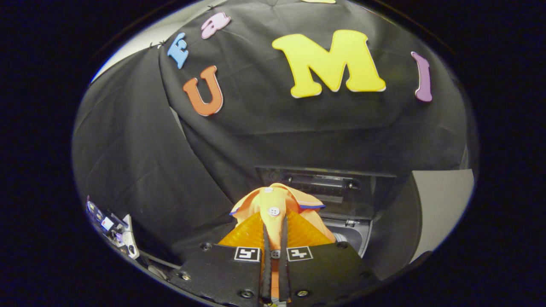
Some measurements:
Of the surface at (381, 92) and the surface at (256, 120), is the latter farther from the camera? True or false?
True
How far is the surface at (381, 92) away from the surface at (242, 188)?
116.2 centimeters
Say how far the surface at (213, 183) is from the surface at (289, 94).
92.6 centimeters
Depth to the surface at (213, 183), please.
99.5 centimeters
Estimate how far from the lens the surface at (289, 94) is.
48.6 centimeters
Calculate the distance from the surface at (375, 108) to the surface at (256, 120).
53.7 centimeters
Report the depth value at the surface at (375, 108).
40.3 centimeters
